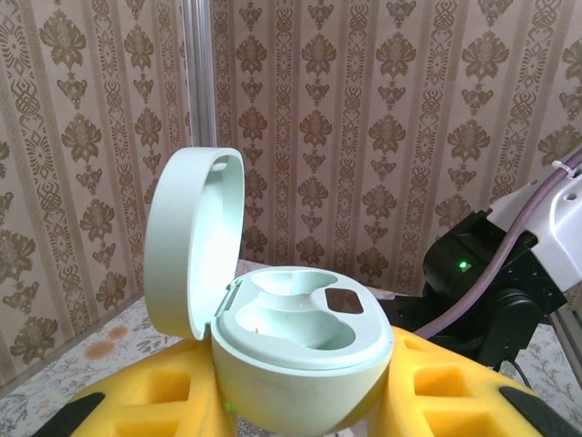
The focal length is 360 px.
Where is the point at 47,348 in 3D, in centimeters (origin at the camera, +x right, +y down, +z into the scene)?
(-37.4, 19.9, 54.4)

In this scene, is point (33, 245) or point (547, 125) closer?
point (33, 245)

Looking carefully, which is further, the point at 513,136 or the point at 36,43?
the point at 513,136

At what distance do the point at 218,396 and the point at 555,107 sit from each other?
68.6 centimetres

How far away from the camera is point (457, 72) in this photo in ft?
1.943

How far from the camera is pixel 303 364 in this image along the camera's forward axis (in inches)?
2.38

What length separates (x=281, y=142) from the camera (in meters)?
0.752

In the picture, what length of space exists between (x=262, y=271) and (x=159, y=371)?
41 millimetres

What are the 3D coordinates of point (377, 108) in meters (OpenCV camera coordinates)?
(0.160, -0.203, 0.658)

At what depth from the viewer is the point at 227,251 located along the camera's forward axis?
0.343 ft

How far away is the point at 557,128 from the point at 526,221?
449 mm

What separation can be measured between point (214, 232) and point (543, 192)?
238 millimetres

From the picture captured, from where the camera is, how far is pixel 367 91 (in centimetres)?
65.6

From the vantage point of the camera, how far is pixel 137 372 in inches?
2.70

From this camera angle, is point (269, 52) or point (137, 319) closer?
point (137, 319)

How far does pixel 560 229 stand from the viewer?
0.226 metres

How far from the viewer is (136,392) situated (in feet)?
0.209
